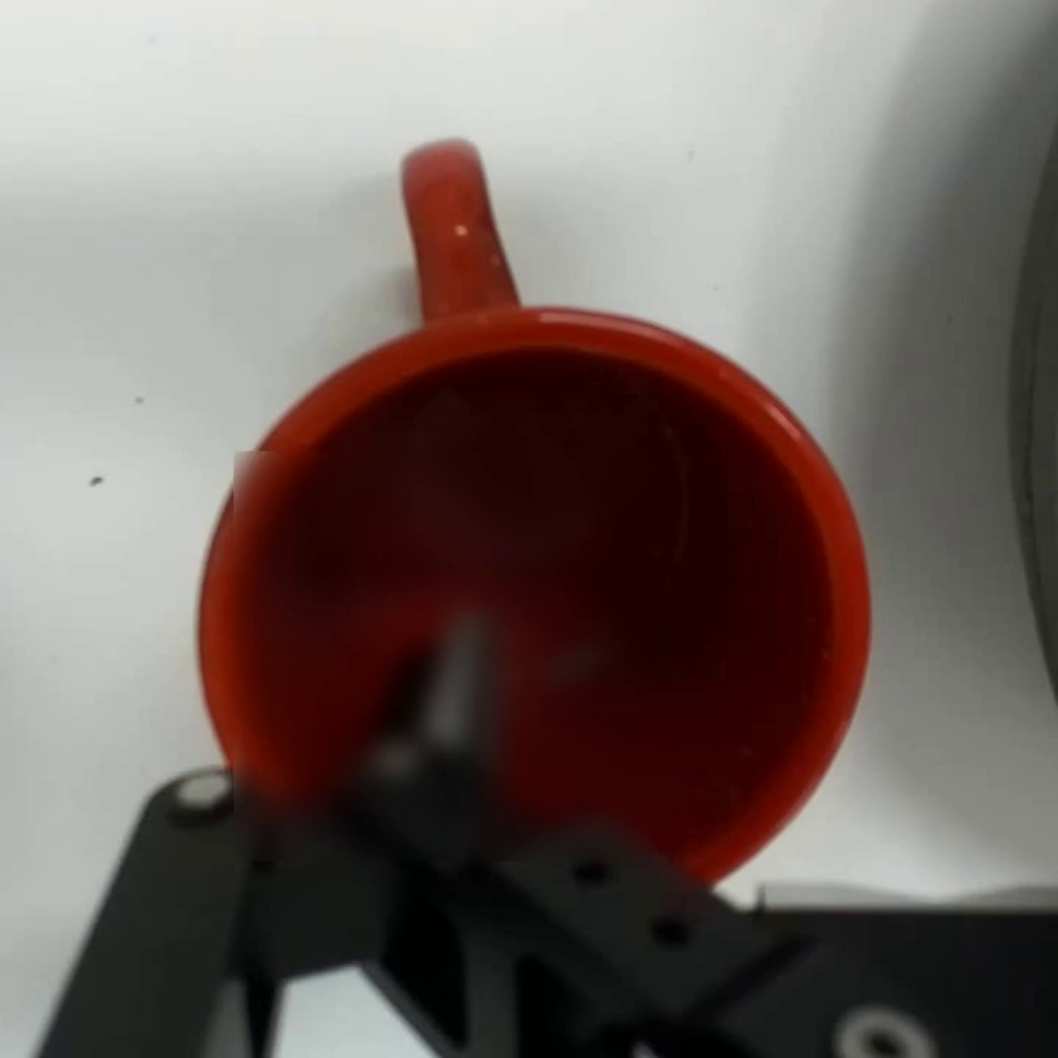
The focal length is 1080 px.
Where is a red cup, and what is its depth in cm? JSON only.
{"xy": [538, 472], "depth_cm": 22.0}
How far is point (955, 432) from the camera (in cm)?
23.2
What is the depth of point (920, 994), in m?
0.085
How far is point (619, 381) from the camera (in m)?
0.214
